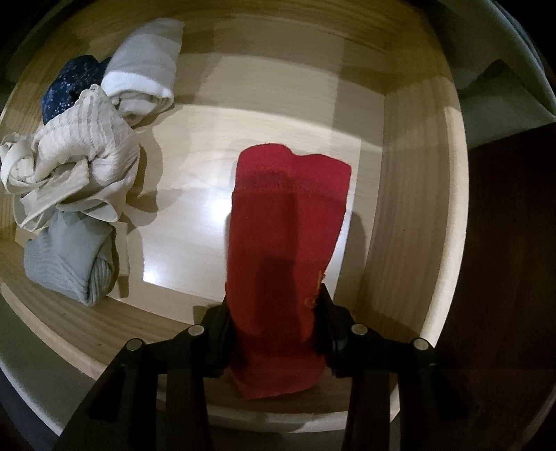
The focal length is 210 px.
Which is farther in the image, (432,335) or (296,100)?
(296,100)

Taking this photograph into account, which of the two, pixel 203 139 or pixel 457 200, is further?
pixel 203 139

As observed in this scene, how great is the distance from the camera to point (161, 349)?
0.071 meters

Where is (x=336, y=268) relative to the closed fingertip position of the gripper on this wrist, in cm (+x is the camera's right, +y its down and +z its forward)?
(3.9, -1.4, 1.2)

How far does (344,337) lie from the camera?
0.253 ft

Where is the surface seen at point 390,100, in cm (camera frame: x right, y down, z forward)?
(9.4, -11.2, 13.3)

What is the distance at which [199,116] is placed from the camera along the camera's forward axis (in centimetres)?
13.0

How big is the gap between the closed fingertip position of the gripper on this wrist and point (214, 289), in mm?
43

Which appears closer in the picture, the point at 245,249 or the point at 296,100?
the point at 245,249

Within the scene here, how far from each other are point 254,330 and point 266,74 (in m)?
0.175

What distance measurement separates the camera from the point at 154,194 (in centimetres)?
12.9

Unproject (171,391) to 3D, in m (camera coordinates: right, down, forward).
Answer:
(-0.033, 0.049, 0.049)

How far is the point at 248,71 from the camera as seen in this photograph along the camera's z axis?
0.431ft

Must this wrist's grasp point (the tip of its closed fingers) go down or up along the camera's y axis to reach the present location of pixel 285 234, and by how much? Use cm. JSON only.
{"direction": "up", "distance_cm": 3.7}

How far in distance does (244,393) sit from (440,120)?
0.183m

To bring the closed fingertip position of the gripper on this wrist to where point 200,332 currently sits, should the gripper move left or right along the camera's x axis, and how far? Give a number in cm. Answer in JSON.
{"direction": "left", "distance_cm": 3.3}

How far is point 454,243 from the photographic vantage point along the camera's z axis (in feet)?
0.233

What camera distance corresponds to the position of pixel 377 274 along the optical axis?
0.127m

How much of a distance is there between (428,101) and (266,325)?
15.7 centimetres

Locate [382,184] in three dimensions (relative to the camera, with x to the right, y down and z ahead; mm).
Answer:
(76, -38, 139)

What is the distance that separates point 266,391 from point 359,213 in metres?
0.127

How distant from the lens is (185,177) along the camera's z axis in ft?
0.430

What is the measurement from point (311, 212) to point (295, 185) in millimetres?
15

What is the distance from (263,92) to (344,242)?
0.125 meters

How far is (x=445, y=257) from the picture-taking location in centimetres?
7.3
